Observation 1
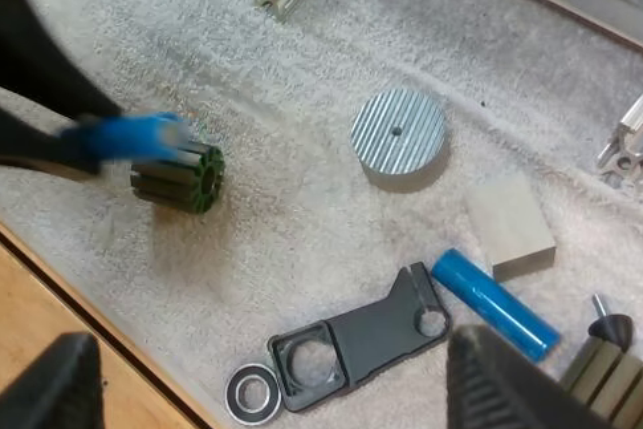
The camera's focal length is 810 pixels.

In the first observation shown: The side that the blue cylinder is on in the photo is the right.
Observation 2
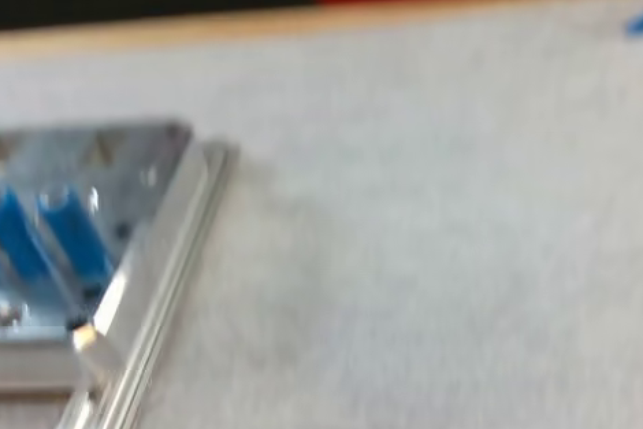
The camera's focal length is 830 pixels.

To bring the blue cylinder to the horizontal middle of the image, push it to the right.
